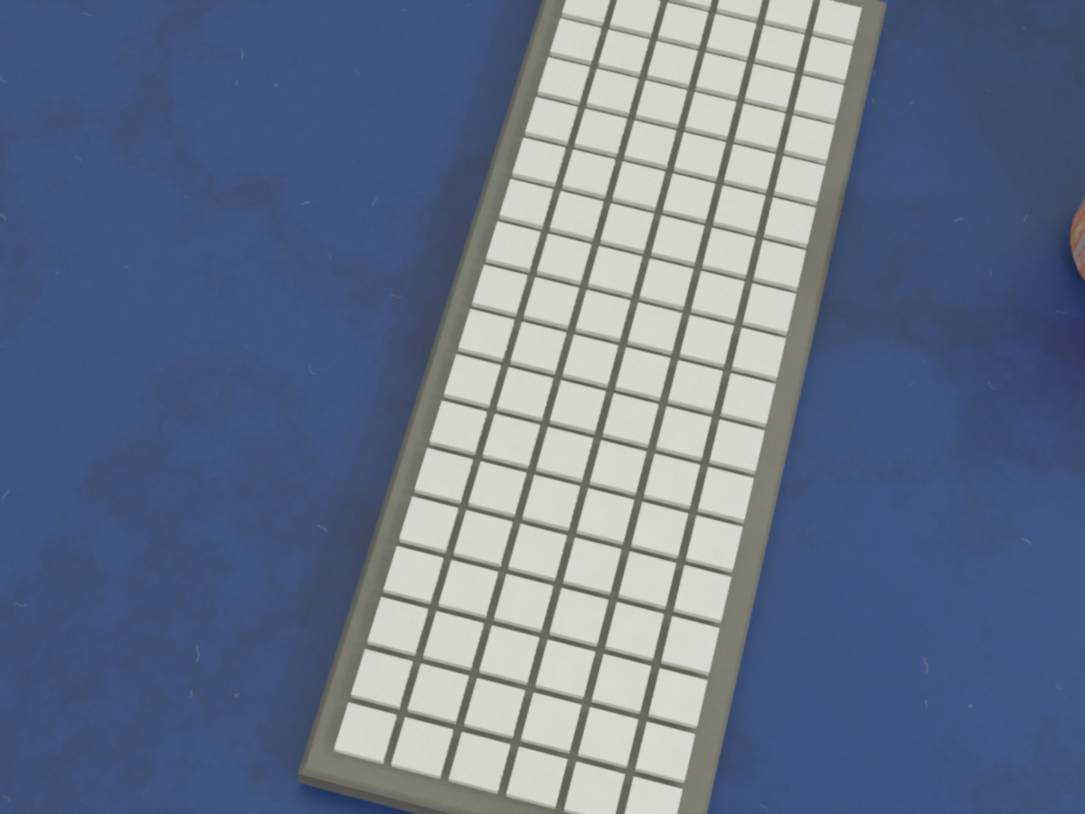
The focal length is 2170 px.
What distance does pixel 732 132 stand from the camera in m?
0.814

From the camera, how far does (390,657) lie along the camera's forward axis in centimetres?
70.8

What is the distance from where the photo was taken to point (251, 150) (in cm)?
81.5

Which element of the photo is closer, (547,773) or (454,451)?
(547,773)

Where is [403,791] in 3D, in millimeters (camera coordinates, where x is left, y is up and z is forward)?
(44, -123, 691)

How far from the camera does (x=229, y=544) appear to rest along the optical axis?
0.742 metres

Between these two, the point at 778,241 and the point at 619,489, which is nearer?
the point at 619,489

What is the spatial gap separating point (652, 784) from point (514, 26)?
0.314 m

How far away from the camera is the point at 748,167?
2.635 ft

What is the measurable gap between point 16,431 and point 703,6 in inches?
12.05

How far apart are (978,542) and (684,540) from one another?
0.106 metres

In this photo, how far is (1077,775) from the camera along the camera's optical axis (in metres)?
0.720

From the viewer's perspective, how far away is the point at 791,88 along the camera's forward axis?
82.4 centimetres

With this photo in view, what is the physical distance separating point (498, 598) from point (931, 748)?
0.153 meters

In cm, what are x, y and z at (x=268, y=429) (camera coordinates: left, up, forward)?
(9.6, -0.8, 76.3)

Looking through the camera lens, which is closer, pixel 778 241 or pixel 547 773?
pixel 547 773

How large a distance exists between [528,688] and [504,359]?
122 mm

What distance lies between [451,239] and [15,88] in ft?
0.583

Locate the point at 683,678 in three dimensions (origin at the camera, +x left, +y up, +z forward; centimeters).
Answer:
(-4.6, -8.9, 71.0)

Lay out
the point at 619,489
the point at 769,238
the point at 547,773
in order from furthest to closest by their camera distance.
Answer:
the point at 769,238 → the point at 619,489 → the point at 547,773

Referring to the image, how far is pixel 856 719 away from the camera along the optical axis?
28.54 inches

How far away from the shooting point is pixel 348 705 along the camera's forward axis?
700 millimetres

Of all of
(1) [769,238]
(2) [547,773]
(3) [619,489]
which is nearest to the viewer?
(2) [547,773]
